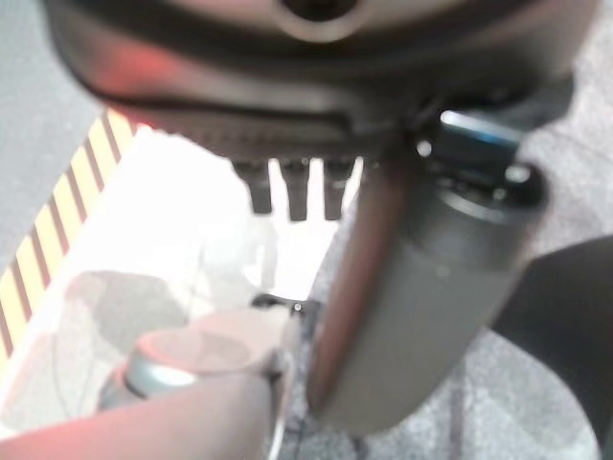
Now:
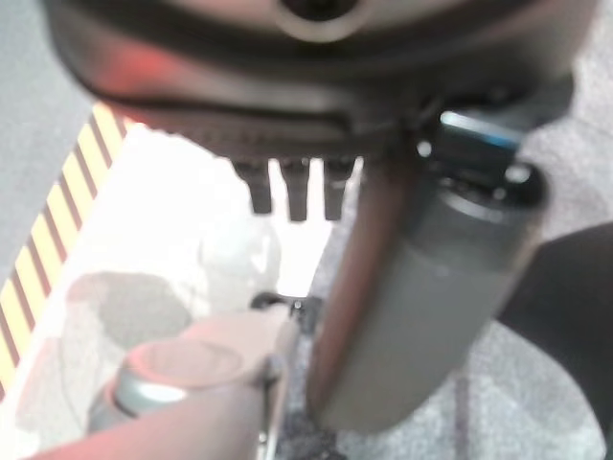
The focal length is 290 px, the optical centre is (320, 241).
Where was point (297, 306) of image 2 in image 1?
[297, 308]
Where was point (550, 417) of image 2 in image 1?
[544, 432]
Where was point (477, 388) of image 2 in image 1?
[472, 400]
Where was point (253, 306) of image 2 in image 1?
[254, 304]
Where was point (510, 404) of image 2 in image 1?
[504, 417]
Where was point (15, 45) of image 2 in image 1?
[33, 39]
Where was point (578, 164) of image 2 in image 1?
[575, 183]
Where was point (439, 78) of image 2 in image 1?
on the gripper
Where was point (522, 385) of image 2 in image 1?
[517, 399]
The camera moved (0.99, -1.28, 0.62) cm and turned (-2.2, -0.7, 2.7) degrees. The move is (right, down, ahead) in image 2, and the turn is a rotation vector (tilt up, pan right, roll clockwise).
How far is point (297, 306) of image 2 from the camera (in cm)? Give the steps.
In image 1: (297, 308)
Lens distortion: small
Without the rotation = (297, 308) rotated by (2.2, 0.7, -2.7) degrees = (304, 297)
Shift in y = 297 - 306 = -9 px, too small to triangulate
Depth ≈ 48.7 cm
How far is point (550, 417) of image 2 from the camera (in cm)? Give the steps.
In image 1: (544, 432)
Lens distortion: small
Without the rotation = (544, 432) rotated by (2.2, 0.7, -2.7) degrees = (553, 408)
Shift in y = 408 - 417 = -9 px, too small to triangulate
Depth ≈ 50.9 cm
